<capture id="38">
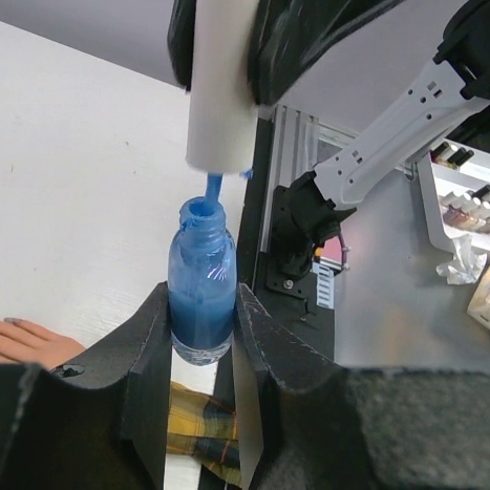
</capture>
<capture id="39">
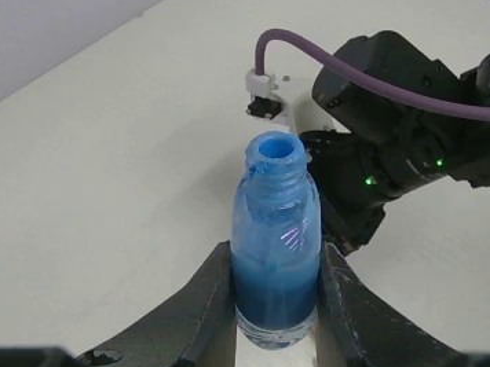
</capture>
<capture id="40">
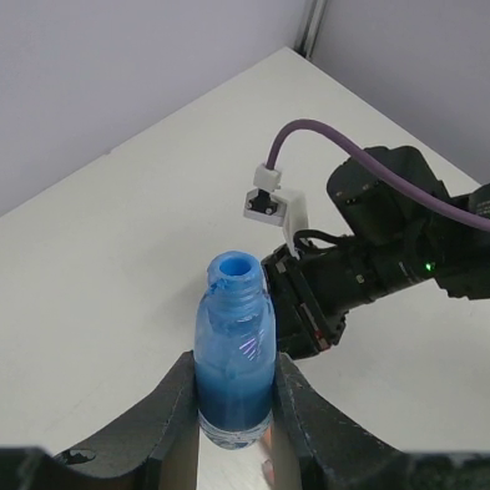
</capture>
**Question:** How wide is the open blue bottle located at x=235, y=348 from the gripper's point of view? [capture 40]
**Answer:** 1.9 cm

